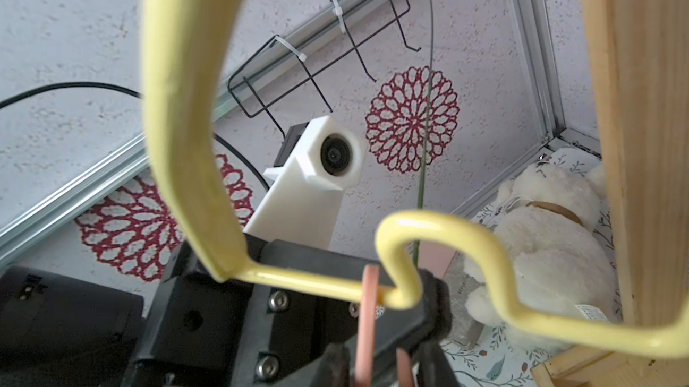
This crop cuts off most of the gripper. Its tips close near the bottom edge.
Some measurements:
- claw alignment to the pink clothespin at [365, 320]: left by 0.5 cm; up by 1.7 cm
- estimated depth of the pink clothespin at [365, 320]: 8.8 cm
